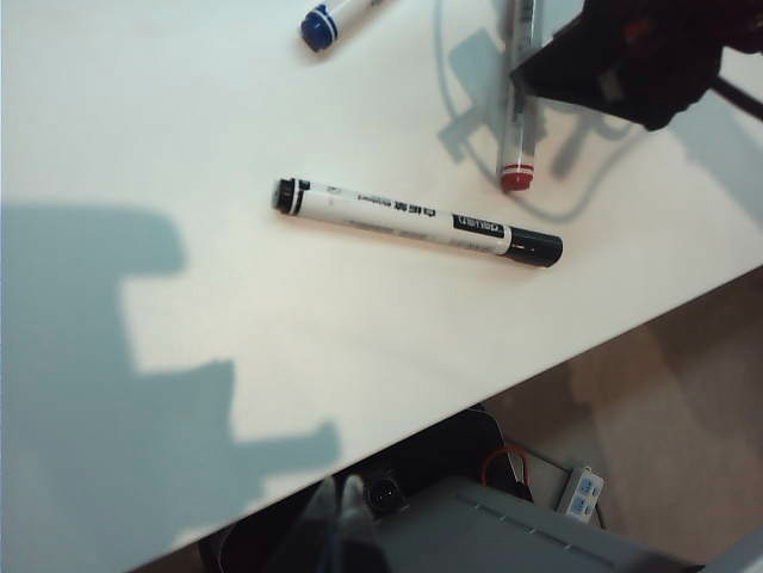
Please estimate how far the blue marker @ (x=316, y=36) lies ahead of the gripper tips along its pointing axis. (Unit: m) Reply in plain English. Still 0.193 m.
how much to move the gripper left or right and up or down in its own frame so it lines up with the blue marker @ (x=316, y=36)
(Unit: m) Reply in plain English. Move the gripper 0.025 m to the left and 0.060 m up.
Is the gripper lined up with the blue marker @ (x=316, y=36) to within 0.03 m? nope
